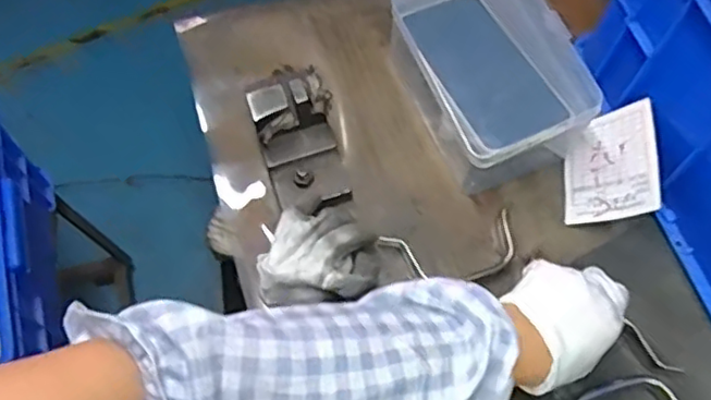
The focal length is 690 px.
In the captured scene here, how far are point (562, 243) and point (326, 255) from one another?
209 mm

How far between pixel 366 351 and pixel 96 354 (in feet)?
0.479

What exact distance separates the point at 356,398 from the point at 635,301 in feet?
0.967

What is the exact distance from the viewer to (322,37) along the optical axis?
677 mm

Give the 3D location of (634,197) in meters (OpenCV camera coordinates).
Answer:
(0.226, -0.002, 0.569)

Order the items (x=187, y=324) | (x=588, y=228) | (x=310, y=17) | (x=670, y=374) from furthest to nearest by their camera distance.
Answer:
1. (x=310, y=17)
2. (x=588, y=228)
3. (x=670, y=374)
4. (x=187, y=324)

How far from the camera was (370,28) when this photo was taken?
691mm

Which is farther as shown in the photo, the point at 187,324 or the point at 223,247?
the point at 223,247

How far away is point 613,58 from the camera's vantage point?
59.6cm

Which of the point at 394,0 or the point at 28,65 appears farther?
the point at 28,65

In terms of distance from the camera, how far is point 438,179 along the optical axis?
1.991 ft

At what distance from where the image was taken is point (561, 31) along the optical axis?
1.891ft

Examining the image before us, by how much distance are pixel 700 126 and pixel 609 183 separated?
80mm

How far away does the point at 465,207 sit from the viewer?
0.598m

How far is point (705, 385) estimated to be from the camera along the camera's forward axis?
53.8cm

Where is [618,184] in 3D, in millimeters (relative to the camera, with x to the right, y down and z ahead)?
(219, -12, 583)

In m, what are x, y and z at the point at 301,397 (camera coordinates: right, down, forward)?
(-0.029, 0.103, 0.357)

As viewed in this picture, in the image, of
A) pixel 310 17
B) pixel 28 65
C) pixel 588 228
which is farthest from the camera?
pixel 28 65

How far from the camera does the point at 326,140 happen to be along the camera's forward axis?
59.9cm

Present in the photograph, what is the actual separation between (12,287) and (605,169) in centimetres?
59.7

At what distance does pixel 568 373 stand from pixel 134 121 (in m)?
1.433

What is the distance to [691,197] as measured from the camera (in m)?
0.580

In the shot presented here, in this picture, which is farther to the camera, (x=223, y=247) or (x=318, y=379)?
(x=223, y=247)
